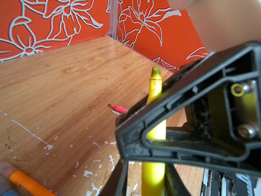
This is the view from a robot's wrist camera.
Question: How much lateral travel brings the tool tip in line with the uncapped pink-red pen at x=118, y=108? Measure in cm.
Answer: Probably 7.2 cm left.

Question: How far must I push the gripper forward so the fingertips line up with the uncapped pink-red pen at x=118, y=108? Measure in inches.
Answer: Looks like 9.4 in.

